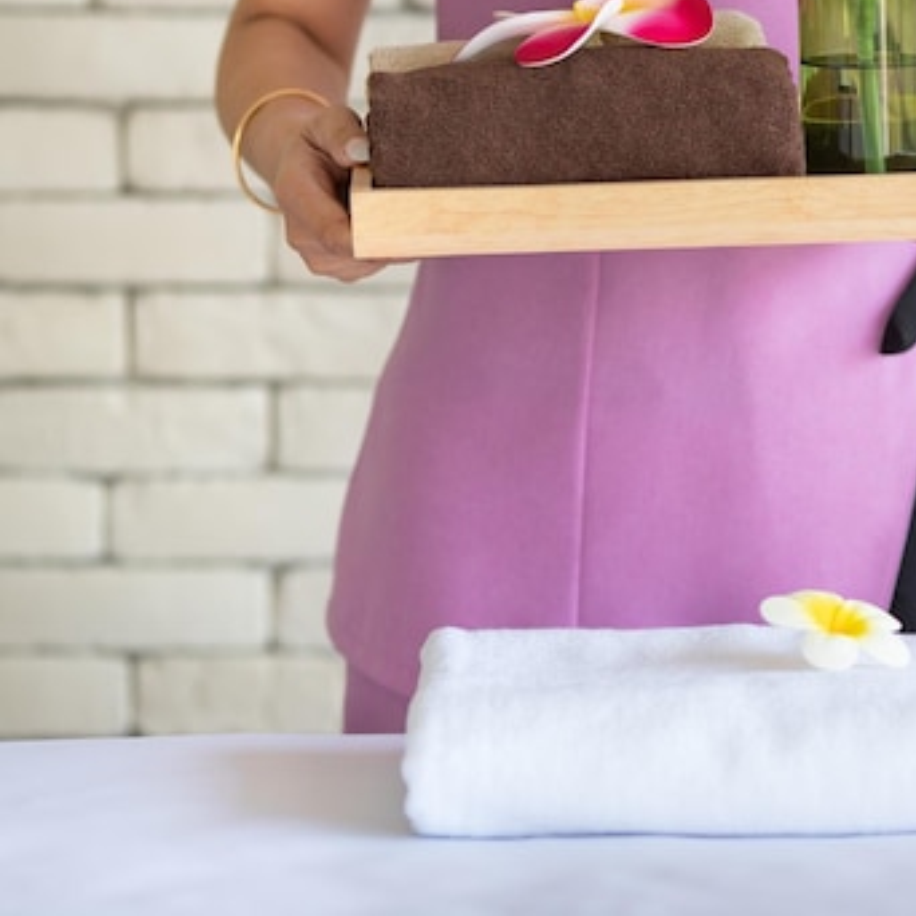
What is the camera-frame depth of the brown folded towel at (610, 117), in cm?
191.6
